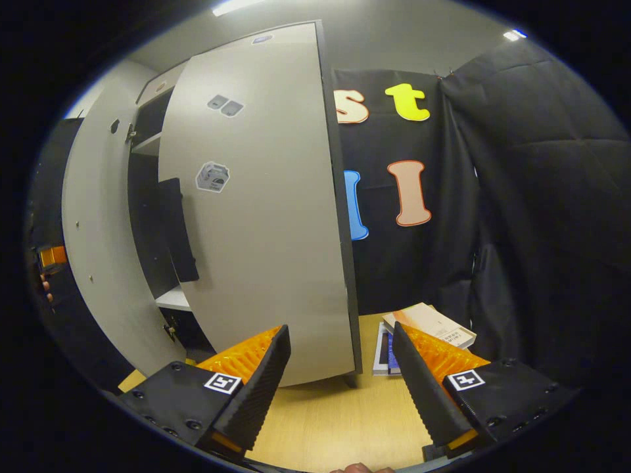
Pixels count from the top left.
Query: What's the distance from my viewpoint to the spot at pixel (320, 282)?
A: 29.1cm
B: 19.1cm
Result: A
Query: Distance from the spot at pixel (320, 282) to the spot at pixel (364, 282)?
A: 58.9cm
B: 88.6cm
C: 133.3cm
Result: A
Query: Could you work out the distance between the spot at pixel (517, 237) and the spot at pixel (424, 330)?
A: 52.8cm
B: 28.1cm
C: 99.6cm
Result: A
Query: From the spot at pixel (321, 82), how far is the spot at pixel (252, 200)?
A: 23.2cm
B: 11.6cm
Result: A
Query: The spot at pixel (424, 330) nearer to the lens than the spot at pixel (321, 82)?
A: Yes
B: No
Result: B
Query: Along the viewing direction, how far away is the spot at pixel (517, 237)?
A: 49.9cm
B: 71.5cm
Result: A
